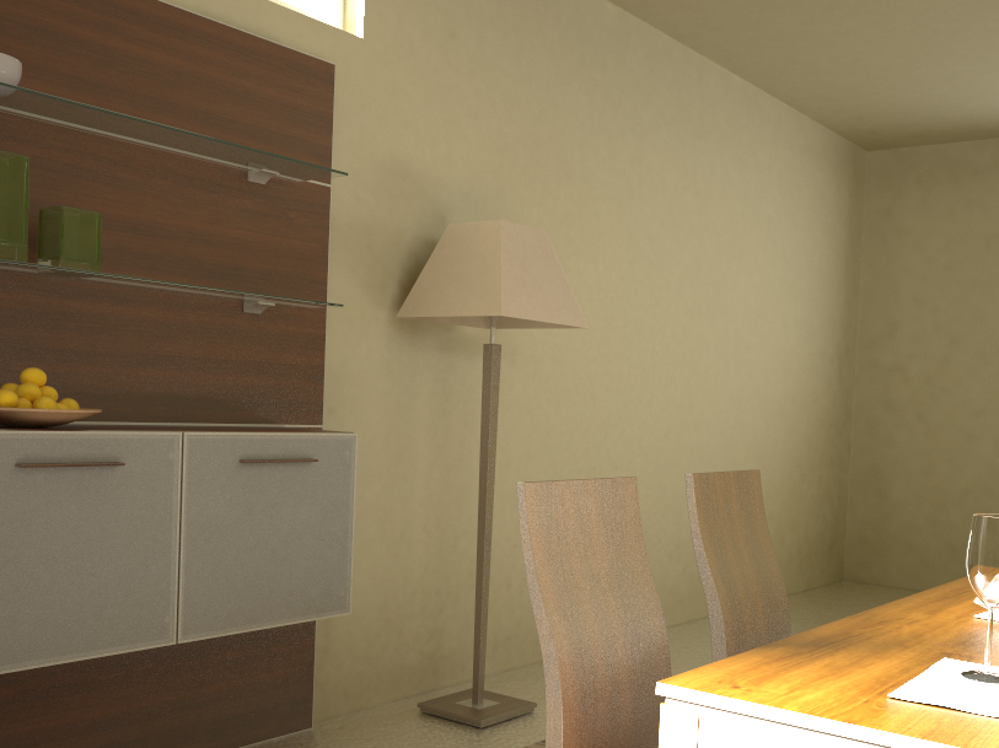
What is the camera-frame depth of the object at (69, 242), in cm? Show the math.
Opposite edges: (69, 207), (69, 268)
Real size parallel to the image plane ≈ 15.8 cm
Apparent size = 268 - 207 = 61 px
Focal length ≈ 1090 px
Depth = focal length · real size / apparent size = 1090 · 15.8 / 61 = 282.3 cm
